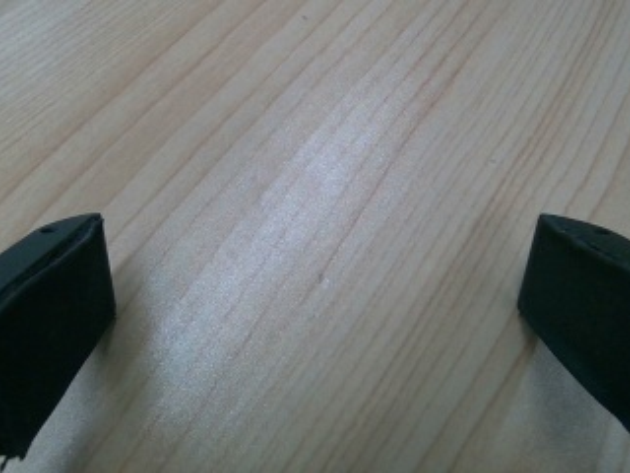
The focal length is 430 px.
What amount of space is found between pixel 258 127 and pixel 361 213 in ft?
0.123

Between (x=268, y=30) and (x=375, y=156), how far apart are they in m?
0.054

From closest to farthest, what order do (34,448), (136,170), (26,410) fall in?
(26,410), (34,448), (136,170)

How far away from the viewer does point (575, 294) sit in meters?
0.078

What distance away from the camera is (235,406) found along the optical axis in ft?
0.299

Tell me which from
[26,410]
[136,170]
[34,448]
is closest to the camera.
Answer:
[26,410]

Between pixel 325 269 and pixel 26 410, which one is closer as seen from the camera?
pixel 26 410

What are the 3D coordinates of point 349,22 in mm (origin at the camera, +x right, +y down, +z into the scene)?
(11, -67, 135)

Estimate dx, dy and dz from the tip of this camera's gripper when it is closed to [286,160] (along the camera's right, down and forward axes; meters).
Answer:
(-0.006, -0.016, 0.007)

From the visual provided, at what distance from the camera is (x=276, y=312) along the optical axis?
0.325 ft

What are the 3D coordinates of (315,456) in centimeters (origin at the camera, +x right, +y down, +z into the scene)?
(0.0, 4.6, 8.9)

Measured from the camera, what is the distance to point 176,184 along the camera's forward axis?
11.0 cm

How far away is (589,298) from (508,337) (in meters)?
0.029

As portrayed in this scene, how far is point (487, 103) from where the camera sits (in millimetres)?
126

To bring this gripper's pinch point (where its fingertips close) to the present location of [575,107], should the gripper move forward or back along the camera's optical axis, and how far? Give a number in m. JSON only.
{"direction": "forward", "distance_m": 0.020}

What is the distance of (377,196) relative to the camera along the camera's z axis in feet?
0.368

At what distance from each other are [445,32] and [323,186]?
0.068 metres

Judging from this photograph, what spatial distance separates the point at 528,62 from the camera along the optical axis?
0.133 metres

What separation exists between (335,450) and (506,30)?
13.2 cm

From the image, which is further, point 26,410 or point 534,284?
point 534,284

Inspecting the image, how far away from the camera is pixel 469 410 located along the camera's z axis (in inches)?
3.71

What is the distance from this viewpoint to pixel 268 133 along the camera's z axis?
11.7 centimetres

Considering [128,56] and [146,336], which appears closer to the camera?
[146,336]

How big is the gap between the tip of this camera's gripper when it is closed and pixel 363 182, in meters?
0.018

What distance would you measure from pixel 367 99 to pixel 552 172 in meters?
0.054

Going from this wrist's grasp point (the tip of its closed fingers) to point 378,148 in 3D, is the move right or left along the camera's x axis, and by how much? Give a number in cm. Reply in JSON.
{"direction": "right", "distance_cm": 1.9}

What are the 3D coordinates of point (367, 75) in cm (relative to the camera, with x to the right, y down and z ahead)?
(1.5, -4.7, 12.7)
